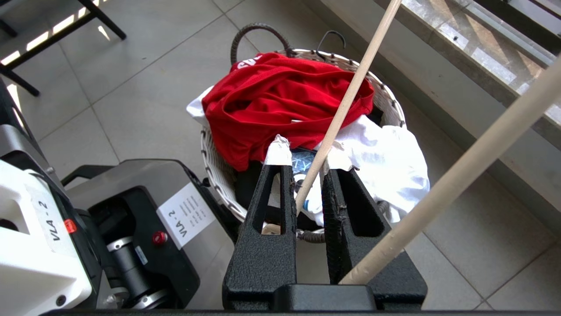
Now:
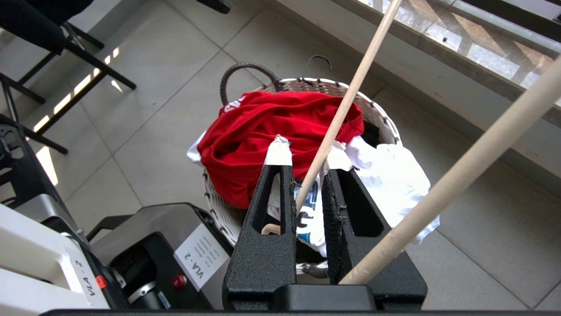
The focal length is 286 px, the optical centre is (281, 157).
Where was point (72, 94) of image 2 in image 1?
[51, 32]
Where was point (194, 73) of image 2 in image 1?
[192, 33]
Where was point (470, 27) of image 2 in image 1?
[480, 31]
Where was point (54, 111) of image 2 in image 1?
[27, 48]
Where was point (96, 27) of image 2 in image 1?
out of view
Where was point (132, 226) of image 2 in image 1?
[112, 178]
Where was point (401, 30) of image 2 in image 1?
[415, 22]
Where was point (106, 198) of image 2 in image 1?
[79, 149]
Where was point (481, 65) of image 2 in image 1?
[485, 68]
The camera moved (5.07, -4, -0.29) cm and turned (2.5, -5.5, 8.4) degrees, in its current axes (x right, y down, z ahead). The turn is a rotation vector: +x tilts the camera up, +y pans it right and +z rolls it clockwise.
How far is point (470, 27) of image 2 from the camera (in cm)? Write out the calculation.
In image 1: (480, 31)
Lens distortion: small
Corrected for the turn = (480, 31) rotated by (-2.5, 5.5, -8.4) degrees = (497, 6)
Disparity in x = 497 - 470 = 27 px
Pixels from centre = 497 - 281 = 216 px
Depth = (focal length * move right - pixels from centre * move ahead) / disparity = (286 * 5.07 - 216 * (-0.29)) / 27 = (1450.02 - (-62.64)) / 27 = 1512.66 / 27 = 56.0 cm
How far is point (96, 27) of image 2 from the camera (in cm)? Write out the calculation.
In image 1: out of view, so can't triangulate
Depth: about 134.5 cm
